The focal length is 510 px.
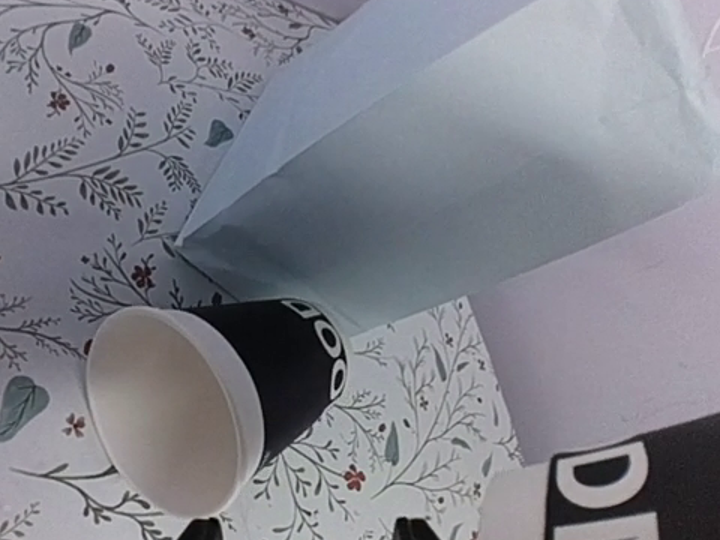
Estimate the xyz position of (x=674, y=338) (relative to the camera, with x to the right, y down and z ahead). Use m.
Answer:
(0.332, 0.069, 0.468)

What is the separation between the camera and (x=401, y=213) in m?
0.231

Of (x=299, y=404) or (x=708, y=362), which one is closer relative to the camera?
(x=299, y=404)

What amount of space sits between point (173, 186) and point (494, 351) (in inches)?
16.28

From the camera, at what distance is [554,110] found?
0.598 ft

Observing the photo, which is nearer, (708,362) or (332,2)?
(708,362)

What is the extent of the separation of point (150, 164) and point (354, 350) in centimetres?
18.6

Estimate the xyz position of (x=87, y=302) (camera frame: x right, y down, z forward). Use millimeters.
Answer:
(-129, 15, 218)

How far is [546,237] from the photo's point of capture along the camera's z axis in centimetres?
22.7

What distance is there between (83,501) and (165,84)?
262mm

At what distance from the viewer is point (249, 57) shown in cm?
40.1

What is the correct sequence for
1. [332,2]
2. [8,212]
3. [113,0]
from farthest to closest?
1. [332,2]
2. [113,0]
3. [8,212]

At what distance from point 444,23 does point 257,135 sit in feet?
0.435

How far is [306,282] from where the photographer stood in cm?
27.5

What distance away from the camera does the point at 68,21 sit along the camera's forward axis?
0.263 meters

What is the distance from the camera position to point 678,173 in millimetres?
185

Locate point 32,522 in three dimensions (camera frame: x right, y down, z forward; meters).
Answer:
(-0.129, 0.102, 0.158)

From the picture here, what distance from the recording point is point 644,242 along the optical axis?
1.576 ft

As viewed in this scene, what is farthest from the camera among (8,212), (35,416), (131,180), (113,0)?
(113,0)

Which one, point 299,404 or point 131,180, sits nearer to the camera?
point 299,404

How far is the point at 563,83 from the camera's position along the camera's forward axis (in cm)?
17.4

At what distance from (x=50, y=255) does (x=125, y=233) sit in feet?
0.153

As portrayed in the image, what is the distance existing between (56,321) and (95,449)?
6.1 centimetres
